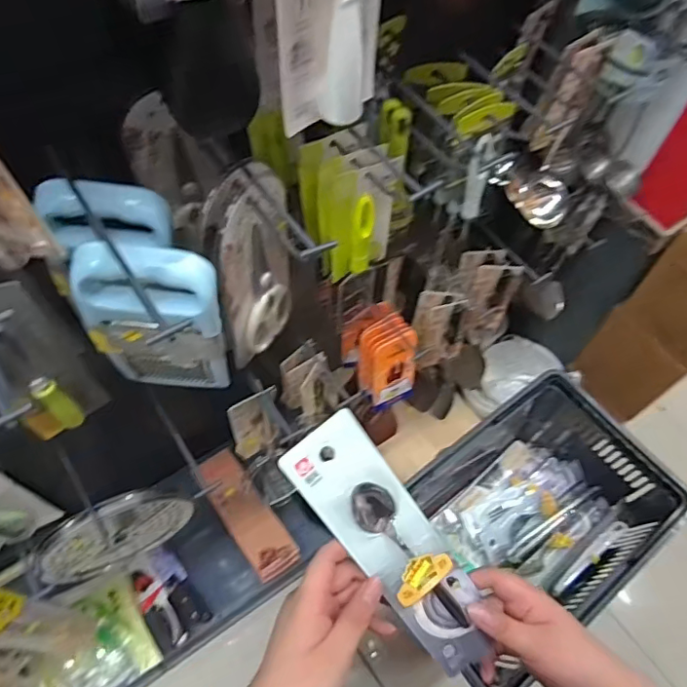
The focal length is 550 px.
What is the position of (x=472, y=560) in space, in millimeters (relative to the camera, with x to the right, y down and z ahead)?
(225, 381, 920)

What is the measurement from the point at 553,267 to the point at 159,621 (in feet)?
3.874

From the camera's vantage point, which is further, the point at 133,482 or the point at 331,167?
the point at 133,482

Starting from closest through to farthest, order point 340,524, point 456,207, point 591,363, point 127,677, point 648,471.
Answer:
point 340,524
point 456,207
point 648,471
point 127,677
point 591,363

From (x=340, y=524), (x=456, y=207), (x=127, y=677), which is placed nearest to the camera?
(x=340, y=524)

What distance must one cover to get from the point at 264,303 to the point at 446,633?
16.77 inches

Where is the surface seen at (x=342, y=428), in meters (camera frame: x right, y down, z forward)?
(0.000, 0.065, 0.408)

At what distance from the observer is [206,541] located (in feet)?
6.290

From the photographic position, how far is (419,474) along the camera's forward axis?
102.2 cm

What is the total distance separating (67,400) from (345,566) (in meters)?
0.415

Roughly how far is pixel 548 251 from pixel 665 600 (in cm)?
128.2

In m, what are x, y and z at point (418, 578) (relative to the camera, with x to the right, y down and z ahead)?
(0.059, 0.184, 0.412)

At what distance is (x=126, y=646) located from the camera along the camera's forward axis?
1.145 m

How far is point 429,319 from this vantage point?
0.947 m

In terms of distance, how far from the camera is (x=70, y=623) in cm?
93.4

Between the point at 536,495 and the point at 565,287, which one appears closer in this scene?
the point at 536,495

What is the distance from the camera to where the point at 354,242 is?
64.9cm

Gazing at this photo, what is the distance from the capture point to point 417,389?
1187 millimetres

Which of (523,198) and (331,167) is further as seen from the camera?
(523,198)

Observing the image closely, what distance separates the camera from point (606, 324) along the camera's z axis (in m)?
1.302

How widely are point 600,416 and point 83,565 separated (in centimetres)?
86.9

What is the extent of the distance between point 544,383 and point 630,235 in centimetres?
39.4

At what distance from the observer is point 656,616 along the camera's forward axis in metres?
1.662
